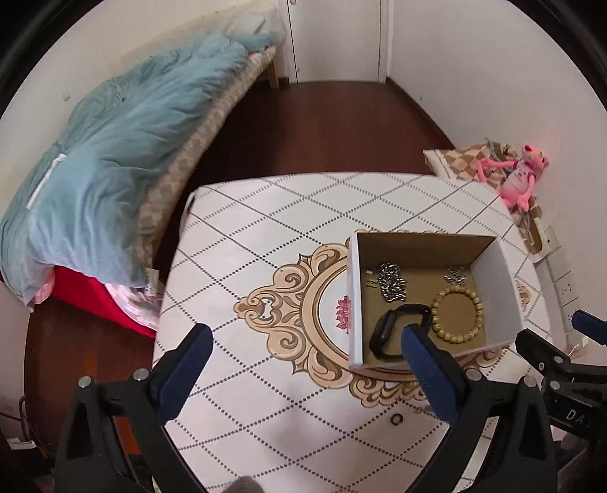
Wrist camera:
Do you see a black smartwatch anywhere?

Yes

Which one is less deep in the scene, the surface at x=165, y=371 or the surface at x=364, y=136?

The surface at x=165, y=371 is closer to the camera.

